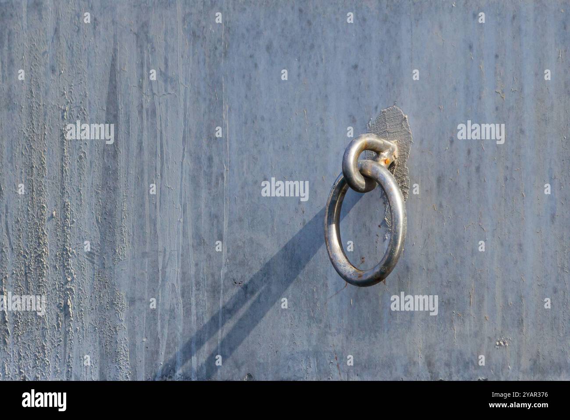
how long the metal ring located at column 336, row 226 is?
a. 5.7 in
b. 3.5 in
Answer: a.
Estimate the distance from the camera to the metal ring located at column 336, row 226.
a. 52.7 in
b. 30.0 in
Answer: b.
Grasp planning: width of the metal ring located at column 336, row 226?
a. 3.7 in
b. 6.8 in
Answer: a.
